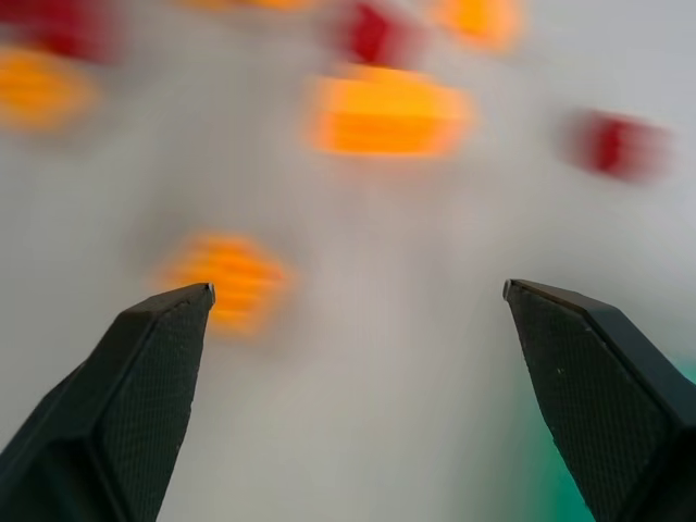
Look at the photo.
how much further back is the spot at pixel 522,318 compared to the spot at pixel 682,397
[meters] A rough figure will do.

~0.04 m.

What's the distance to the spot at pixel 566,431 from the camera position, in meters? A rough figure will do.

~0.08 m.

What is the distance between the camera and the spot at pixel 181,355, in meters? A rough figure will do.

~0.08 m.

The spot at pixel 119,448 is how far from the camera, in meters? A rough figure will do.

~0.06 m.

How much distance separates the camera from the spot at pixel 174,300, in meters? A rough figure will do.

~0.08 m.

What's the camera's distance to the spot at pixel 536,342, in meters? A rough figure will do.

~0.09 m.

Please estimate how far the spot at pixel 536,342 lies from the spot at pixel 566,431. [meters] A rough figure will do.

~0.02 m.

